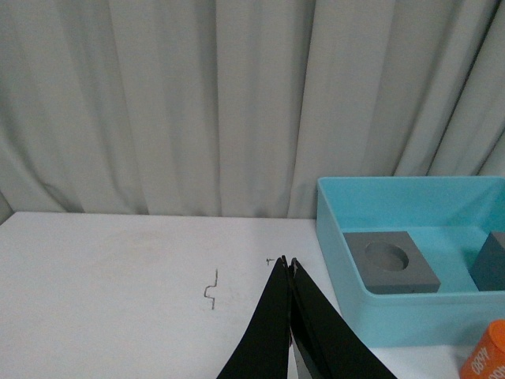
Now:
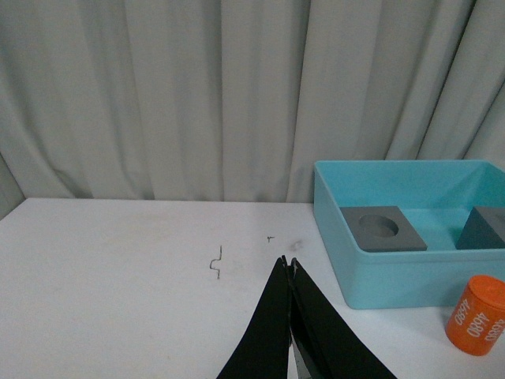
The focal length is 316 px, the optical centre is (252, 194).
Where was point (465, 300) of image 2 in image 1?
[483, 348]
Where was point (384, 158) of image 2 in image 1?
[393, 173]
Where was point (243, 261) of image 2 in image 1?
[240, 288]
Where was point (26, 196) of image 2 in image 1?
[14, 210]
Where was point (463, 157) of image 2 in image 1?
[478, 172]
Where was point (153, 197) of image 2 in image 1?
[147, 211]
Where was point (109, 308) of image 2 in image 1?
[94, 343]
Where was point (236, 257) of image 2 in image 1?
[232, 283]
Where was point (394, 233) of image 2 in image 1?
[404, 265]
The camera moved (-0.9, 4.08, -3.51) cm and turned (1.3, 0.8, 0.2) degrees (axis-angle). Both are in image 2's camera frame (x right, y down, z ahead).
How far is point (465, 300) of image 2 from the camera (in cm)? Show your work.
Same point in image 1: (483, 348)
Lens distortion: small
Corrected for the turn = (483, 348) rotated by (-1.3, -0.8, -0.2) degrees = (479, 355)
Disparity in y = 355 − 300 = 55 px
Pixels from centre = 355 − 194 = 161 px
Depth = (focal length × move down − pixels from centre × move ahead) / disparity = (316 × 4.08 − 161 × (-3.51)) / 55 = (1289.28 − (-565.11)) / 55 = 1854.39 / 55 = 33.7 cm
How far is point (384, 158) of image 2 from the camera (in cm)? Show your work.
Same point in image 1: (393, 173)
Lens distortion: small
Corrected for the turn = (393, 173) rotated by (-1.3, -0.8, -0.2) degrees = (388, 180)
Disparity in y = 180 − 158 = 22 px
Pixels from centre = 180 − 194 = -14 px
Depth = (focal length × move down − pixels from centre × move ahead) / disparity = (316 × 4.08 − (-14) × (-3.51)) / 22 = (1289.28 − 49.14) / 22 = 1240.14 / 22 = 56.4 cm
